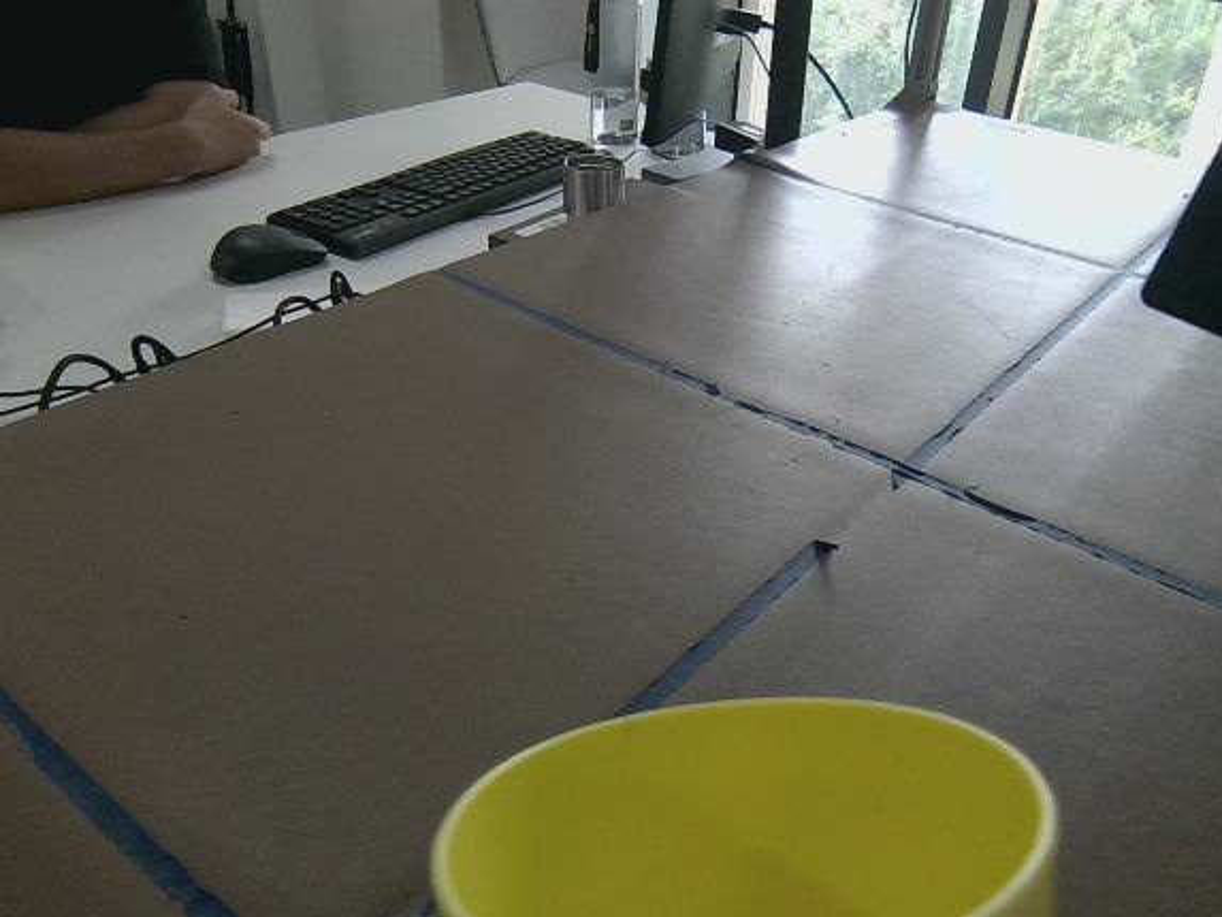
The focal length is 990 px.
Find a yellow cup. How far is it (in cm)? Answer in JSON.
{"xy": [736, 862], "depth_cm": 16.5}
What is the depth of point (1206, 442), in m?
0.599
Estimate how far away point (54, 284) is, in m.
0.899
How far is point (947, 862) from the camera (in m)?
0.150
